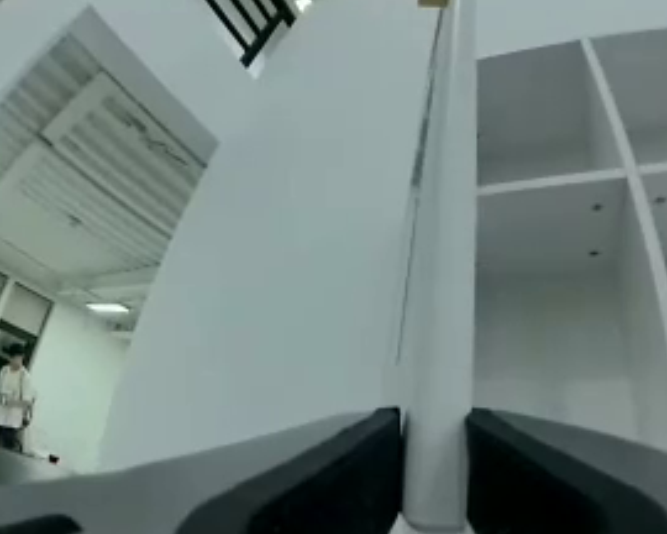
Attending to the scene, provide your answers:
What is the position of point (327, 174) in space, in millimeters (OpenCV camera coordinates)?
(-24, -275, 1109)

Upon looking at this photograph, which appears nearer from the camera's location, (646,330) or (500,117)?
(646,330)

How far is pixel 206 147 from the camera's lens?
1747mm

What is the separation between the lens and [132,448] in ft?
3.39

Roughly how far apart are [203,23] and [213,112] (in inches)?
17.83

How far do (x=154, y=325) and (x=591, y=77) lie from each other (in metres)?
1.36

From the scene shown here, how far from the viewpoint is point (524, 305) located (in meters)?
0.58

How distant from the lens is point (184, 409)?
974 mm

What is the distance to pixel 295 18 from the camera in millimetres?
2404

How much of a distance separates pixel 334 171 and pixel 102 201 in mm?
2730

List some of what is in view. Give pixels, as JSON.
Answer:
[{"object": "door", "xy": [440, 236]}]

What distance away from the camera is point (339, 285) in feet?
2.85

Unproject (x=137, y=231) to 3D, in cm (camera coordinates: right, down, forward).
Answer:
(-179.6, -29.8, 337.2)

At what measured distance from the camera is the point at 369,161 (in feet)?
3.37

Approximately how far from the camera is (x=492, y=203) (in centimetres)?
44.9

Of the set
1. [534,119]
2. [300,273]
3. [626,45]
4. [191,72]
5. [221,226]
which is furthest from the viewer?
[191,72]

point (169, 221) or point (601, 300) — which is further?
point (169, 221)

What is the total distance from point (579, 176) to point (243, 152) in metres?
1.36
